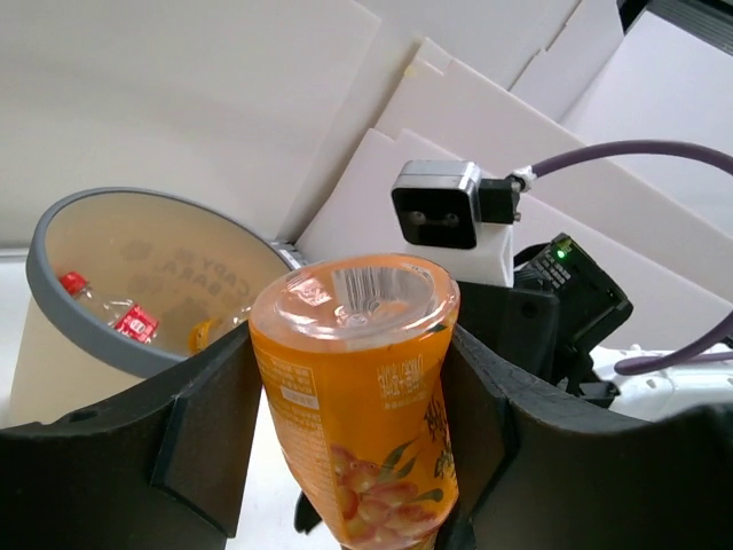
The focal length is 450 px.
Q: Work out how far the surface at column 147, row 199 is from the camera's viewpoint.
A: 454 mm.
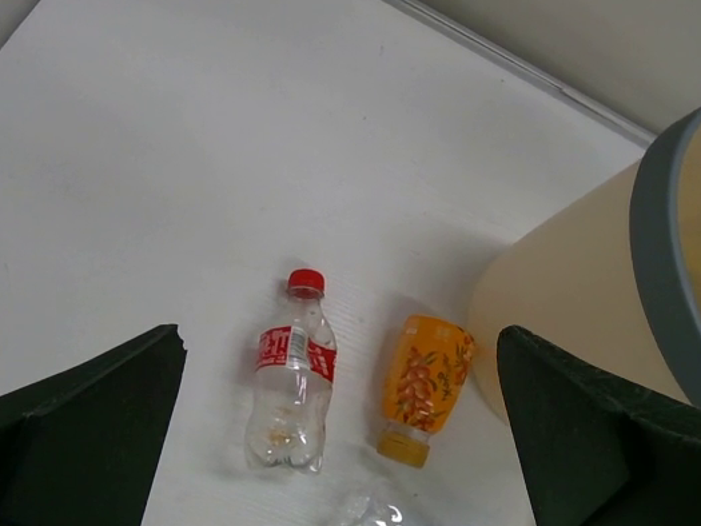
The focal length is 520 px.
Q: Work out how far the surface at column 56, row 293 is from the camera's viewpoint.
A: 394 mm.
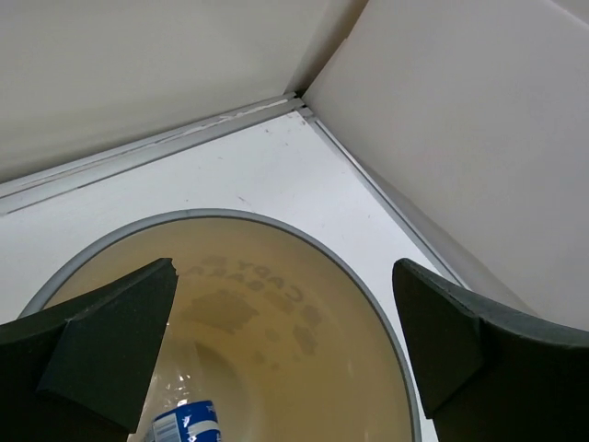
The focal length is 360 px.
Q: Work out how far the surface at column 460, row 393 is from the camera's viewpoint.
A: 88 mm.
